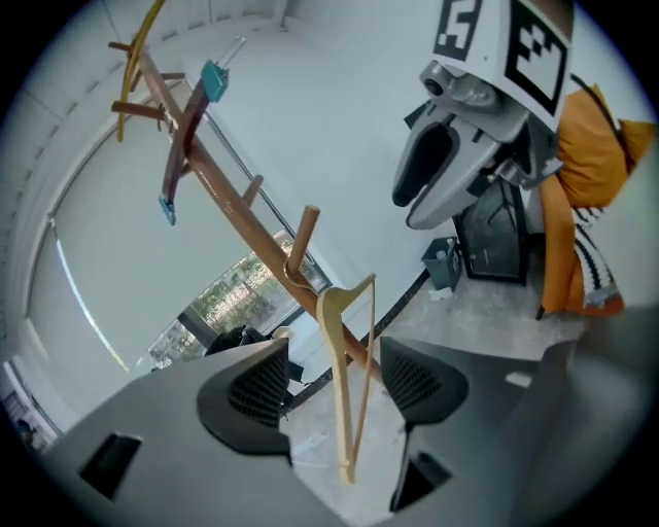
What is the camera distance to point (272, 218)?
88.2 cm

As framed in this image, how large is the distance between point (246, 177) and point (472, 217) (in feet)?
4.329

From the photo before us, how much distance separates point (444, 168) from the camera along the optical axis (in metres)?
0.091

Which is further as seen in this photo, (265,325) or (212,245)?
(265,325)

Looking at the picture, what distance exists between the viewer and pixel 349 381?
2.604 feet

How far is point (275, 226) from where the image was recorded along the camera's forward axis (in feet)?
2.926

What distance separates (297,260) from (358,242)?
72.3 centimetres

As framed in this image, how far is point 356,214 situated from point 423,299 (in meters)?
0.744

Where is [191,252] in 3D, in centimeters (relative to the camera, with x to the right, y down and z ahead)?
(-79.7, -5.6, 71.7)

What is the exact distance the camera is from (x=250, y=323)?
3.399ft

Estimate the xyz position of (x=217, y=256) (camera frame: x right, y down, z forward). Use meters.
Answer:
(-0.643, -0.032, 0.778)

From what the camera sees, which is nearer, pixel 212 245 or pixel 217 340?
pixel 217 340

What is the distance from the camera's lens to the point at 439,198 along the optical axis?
9.8 centimetres

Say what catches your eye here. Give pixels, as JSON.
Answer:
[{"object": "pale wooden clothes hanger", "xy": [345, 381]}]

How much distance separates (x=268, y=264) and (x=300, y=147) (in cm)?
82.1

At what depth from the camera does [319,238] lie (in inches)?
31.45

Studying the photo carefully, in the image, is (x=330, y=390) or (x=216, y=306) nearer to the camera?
(x=330, y=390)

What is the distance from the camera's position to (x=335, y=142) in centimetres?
78.5
